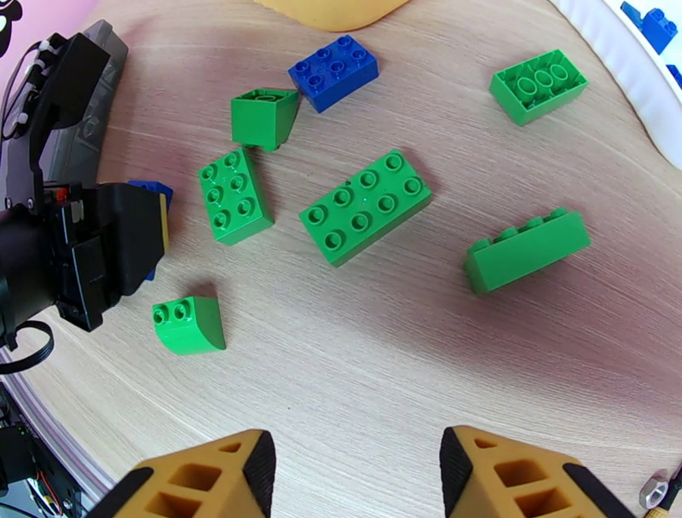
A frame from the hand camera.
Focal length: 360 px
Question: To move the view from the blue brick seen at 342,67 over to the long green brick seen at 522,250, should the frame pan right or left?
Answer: Right.

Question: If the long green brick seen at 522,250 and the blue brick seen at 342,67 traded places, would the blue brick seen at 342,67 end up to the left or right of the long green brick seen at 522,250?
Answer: Right.

